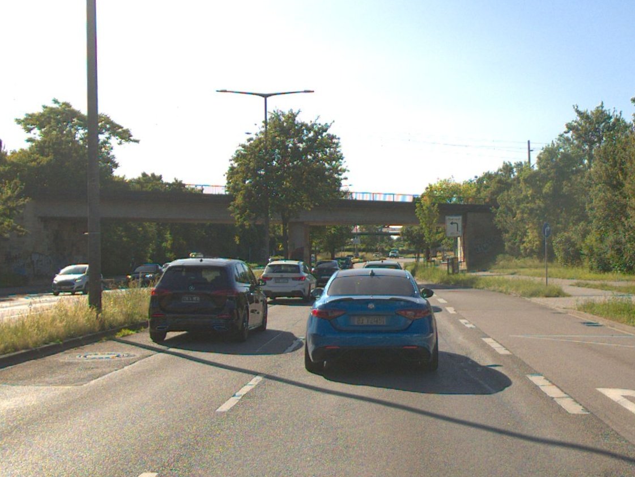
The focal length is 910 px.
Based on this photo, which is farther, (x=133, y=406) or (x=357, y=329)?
(x=357, y=329)

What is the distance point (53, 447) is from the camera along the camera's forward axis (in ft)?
26.4

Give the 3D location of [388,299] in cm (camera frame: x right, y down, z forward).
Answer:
(94, 76, 1206)

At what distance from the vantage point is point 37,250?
6458cm

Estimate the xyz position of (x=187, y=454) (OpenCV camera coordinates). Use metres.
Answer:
(-1.03, 1.64, 7.42)

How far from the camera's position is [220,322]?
1642 cm

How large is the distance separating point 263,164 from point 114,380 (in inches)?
1895

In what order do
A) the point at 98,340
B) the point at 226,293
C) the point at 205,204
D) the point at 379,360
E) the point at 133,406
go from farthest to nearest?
1. the point at 205,204
2. the point at 98,340
3. the point at 226,293
4. the point at 379,360
5. the point at 133,406

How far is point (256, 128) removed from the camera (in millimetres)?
63814

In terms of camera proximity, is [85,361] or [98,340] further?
[98,340]

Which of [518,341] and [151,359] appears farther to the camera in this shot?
[518,341]

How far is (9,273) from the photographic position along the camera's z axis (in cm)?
6285

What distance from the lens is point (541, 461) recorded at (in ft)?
23.3

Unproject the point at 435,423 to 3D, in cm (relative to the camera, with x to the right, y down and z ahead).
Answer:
(116, 173, 890)

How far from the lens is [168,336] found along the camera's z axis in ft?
54.3

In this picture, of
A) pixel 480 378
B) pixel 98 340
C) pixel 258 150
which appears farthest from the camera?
pixel 258 150

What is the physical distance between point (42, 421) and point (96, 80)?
11.0m

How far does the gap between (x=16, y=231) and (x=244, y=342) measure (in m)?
49.2

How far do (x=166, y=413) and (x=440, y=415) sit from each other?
2839mm

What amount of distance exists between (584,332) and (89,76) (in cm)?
1180

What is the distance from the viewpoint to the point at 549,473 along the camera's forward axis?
6.65 meters

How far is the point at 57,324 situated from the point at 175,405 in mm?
7303

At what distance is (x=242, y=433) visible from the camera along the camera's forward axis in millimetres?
8337
